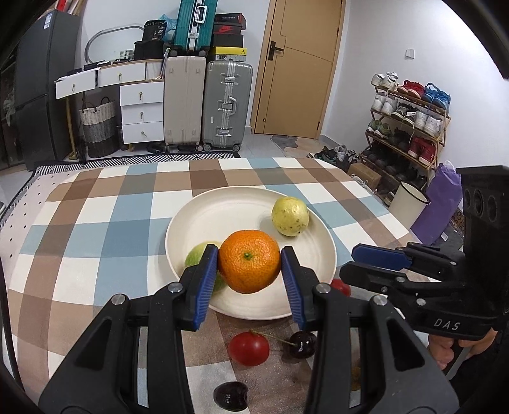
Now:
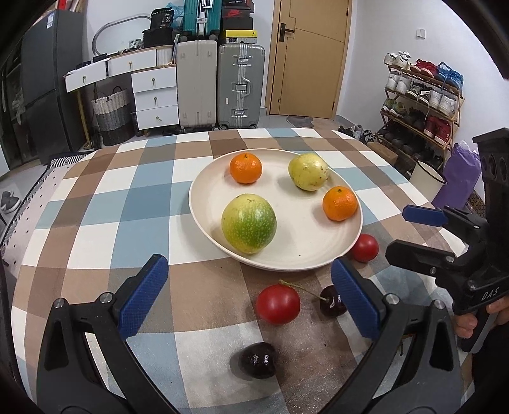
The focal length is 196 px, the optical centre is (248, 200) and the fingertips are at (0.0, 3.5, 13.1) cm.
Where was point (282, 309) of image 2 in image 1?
[252, 353]
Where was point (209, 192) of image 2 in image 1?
[186, 233]
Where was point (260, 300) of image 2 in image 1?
[231, 347]
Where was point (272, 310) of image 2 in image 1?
[243, 355]
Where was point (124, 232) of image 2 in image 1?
[105, 269]
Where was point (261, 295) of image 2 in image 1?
[233, 342]
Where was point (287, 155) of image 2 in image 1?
[267, 193]
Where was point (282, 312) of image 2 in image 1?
[253, 356]
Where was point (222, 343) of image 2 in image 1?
[198, 380]
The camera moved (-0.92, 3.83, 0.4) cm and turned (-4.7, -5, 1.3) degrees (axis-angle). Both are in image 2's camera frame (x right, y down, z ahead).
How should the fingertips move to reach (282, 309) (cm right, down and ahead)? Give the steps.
In image 1: (252, 353)
Lens distortion: too large to triangulate
Depth ≈ 13.5 cm
Right of the camera ≈ 2.6 cm
Down from the camera ≈ 8.6 cm
Offset = (right, down, depth) − fingertips = (2.6, 8.6, 13.5) − (0.0, 3.5, 13.1) = (2.6, 5.1, 0.4) cm
Between the fingers? no
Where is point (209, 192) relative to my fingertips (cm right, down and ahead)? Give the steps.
In image 1: (186, 233)
Lens distortion: too large to triangulate
Depth ≈ 27.5 cm
Right of the camera ≈ -5.7 cm
Down from the camera ≈ -1.1 cm
Offset = (right, down, depth) − fingertips = (-5.7, -1.1, 27.5) − (0.0, 3.5, 13.1) = (-5.7, -4.6, 14.4) cm
Between the fingers? no
